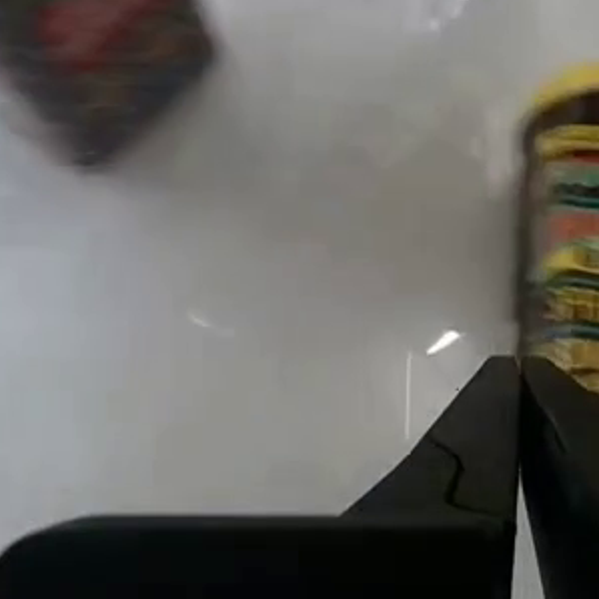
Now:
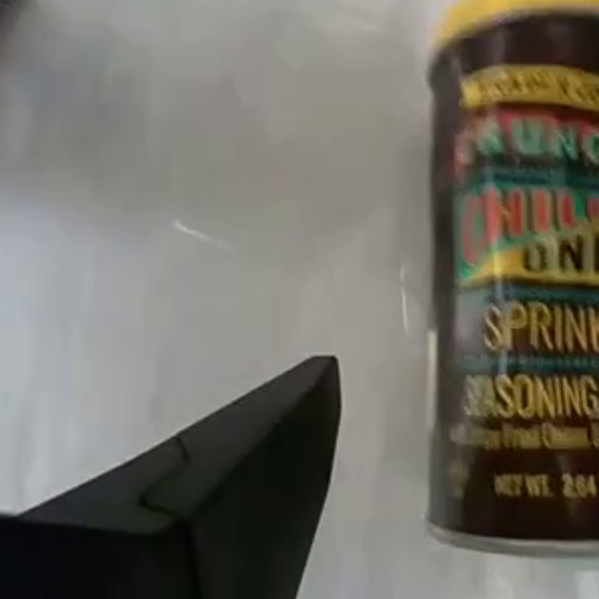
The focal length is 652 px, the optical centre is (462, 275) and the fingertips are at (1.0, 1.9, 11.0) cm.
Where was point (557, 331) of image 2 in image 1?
out of view
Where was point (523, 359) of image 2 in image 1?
[579, 327]
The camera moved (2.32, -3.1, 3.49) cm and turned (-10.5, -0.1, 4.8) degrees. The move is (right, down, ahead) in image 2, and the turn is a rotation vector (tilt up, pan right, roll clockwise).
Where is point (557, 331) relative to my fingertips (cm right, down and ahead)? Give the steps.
Match in image 1: out of view, so can't triangulate
Estimated depth ≈ 10.9 cm
Right of the camera = (x - centre x) × depth / focal length = (557 - 462) × 10.9 / 652 = 1.6 cm
Down from the camera = (y - centre y) × depth / focal length = (331 - 275) × 10.9 / 652 = 0.9 cm
Offset = (right, down, depth) - fingertips = (1.6, 0.9, 10.9) - (1.0, 1.9, 11.0) = (0.6, -1.0, -0.1) cm
If I closed now, would that point be between the fingertips? yes
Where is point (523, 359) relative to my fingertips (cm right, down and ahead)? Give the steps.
Match in image 1: (579, 327)
Lens distortion: small
With the camera's turn undone = (579, 327) rotated by (10.5, 0.1, -4.8) degrees = (580, 197)
Parallax in y = 197 - 359 = -162 px
Pixels from centre = 197 - 275 = -78 px
Depth = (focal length × move down - pixels from centre × move ahead) / parallax = (652 × (-3.1) - (-78) × 3.49) / (-162) = (-2021.2 - (-272.22)) / (-162) = -1748.98 / (-162) = 10.8 cm
Right of the camera = (x - centre x) × depth / focal length = (523 - 462) × 10.8 / 652 = 1.0 cm
Down from the camera = (y - centre y) × depth / focal length = (359 - 275) × 10.8 / 652 = 1.4 cm
Offset = (right, down, depth) - fingertips = (1.0, 1.4, 10.8) - (1.0, 1.9, 11.0) = (0.0, -0.5, -0.2) cm
If I closed now, would that point be between the fingertips? yes
